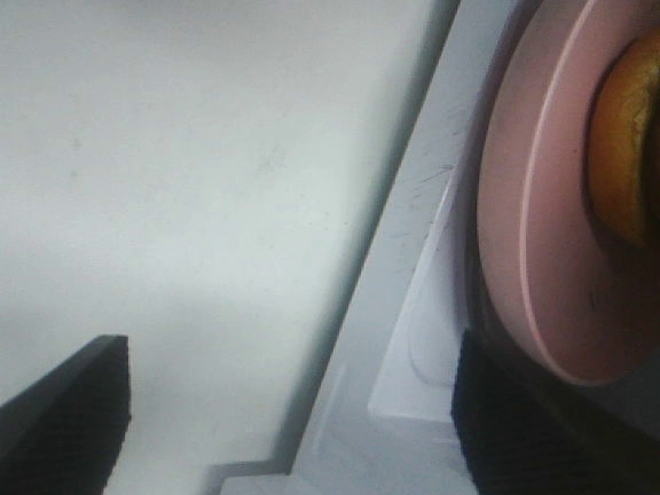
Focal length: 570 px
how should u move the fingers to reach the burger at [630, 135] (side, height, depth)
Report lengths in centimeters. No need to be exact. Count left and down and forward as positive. (-15, -2, 15)
